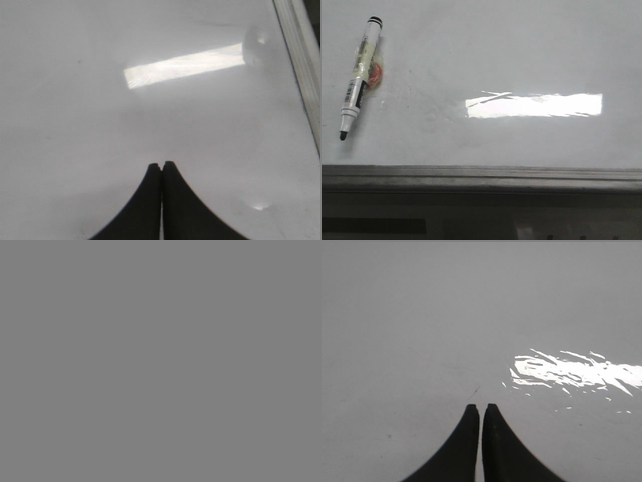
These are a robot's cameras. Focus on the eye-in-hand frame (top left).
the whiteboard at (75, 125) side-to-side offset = left 6.9 centimeters
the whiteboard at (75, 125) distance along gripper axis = 8.4 centimeters
